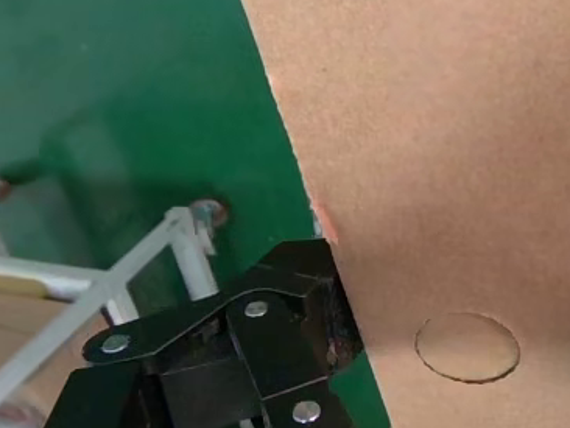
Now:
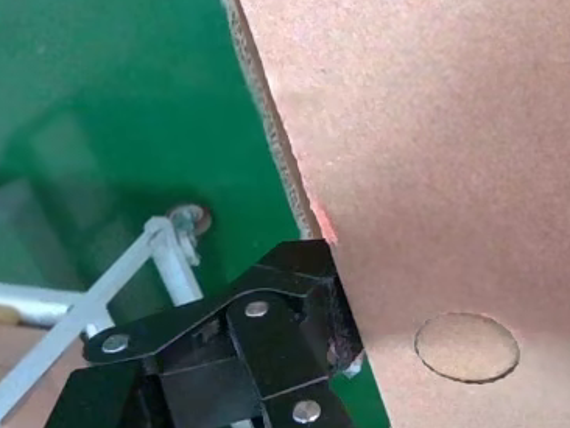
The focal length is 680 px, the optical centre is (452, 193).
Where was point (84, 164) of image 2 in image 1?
[112, 160]
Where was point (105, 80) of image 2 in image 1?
[136, 77]
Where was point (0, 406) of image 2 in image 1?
[23, 368]
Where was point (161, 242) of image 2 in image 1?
[180, 229]
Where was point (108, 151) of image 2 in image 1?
[135, 146]
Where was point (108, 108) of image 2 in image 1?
[137, 104]
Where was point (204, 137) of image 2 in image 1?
[225, 134]
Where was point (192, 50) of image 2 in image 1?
[217, 50]
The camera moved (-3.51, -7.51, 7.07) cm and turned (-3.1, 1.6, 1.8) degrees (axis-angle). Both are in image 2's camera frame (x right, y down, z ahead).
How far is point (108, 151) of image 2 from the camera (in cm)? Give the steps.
In image 1: (135, 146)
Lens distortion: small
Corrected for the turn = (135, 146) rotated by (3.1, -1.6, -1.8) degrees = (108, 118)
Parallax in y = 118 - 151 = -33 px
Pixels from centre = 118 - 193 = -75 px
Depth = (focal length * move down - pixels from centre * move ahead) / parallax = (680 * (-7.51) - (-75) * 7.07) / (-33) = (-5106.8 - (-530.25)) / (-33) = -4576.55 / (-33) = 138.7 cm
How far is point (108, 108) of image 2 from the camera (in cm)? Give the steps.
In image 1: (137, 104)
Lens distortion: small
Corrected for the turn = (137, 104) rotated by (3.1, -1.6, -1.8) degrees = (108, 75)
Parallax in y = 75 - 108 = -33 px
Pixels from centre = 75 - 193 = -118 px
Depth = (focal length * move down - pixels from centre * move ahead) / parallax = (680 * (-7.51) - (-118) * 7.07) / (-33) = (-5106.8 - (-834.26)) / (-33) = -4272.54 / (-33) = 129.5 cm
